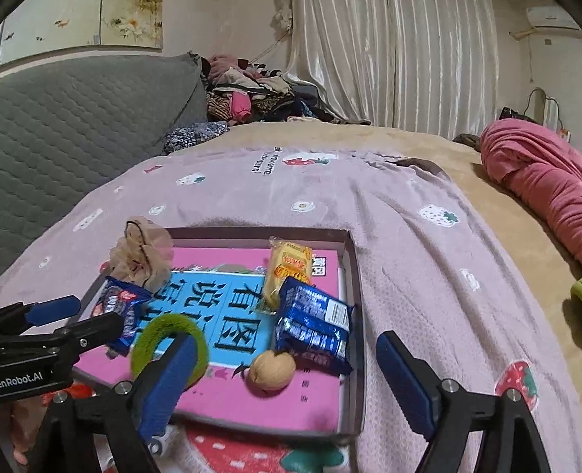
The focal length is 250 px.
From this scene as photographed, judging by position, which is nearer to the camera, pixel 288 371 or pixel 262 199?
pixel 288 371

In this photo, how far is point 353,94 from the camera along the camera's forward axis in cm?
207.8

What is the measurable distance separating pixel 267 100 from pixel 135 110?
3.233ft

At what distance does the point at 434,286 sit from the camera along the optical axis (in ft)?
0.801

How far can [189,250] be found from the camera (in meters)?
0.327

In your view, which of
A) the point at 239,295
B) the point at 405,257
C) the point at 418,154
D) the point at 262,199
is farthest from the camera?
the point at 418,154

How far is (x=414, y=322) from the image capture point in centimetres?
20.6

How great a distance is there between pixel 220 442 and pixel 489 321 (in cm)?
27.3

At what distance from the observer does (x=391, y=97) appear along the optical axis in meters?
2.031

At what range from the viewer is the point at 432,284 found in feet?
0.809

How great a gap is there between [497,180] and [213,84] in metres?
1.763

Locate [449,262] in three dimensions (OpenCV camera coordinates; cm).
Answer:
(19.7, 2.6, 26.8)

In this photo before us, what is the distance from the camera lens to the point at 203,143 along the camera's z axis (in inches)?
41.80

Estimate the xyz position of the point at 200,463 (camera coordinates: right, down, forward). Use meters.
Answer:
(-0.065, 0.157, 0.113)

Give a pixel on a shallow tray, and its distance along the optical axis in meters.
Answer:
(350, 266), 0.264 meters

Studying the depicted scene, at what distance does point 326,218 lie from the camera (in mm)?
360

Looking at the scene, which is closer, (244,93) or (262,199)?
(262,199)

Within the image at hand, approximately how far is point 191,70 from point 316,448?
178.7 cm
